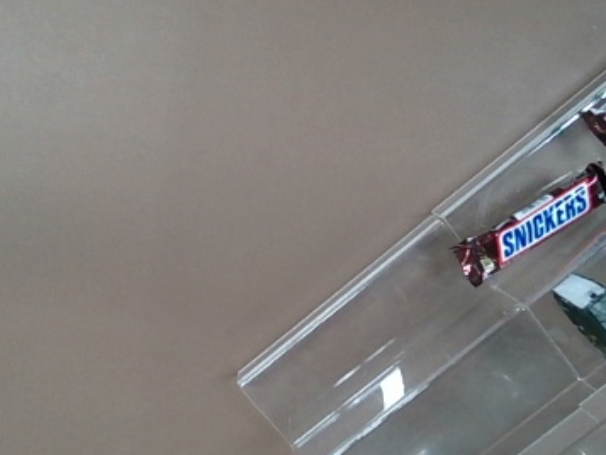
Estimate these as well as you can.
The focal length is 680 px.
Let me check the distance from the spot at pixel [287, 44] to the spot at pixel [314, 326]. Use cm. Reply in plain English.
Answer:
About 24.2cm apart.
How far away from the viewer does the spot at pixel [491, 12] sit, in cm? Reply in plain English.
Answer:
Roughly 57.2cm.
how far away is the spot at pixel [506, 401] from the spot at pixel [491, 12]
Use cm. Reply in plain English.
Answer:
roughly 33.7cm
What's the depth to the spot at pixel [253, 226], in cm? Reply in plain English.
Answer:
I'd say 58.3cm.
Checking: how far is the spot at pixel [506, 401] from my camera right now, in cm? Reply in plain English.
Answer:
Around 61.2cm.
If I'm looking through this camera, how far away is the spot at pixel [403, 187], in cm? Reply in plain English.
Answer:
Its depth is about 58.7cm.
Estimate depth: the spot at pixel [287, 44]. Use cm. Reply in plain English.
Answer:
Maybe 56.6cm.
Can you tell if the spot at pixel [314, 326] is more than 100cm away from the camera? (yes/no)
Answer:
no
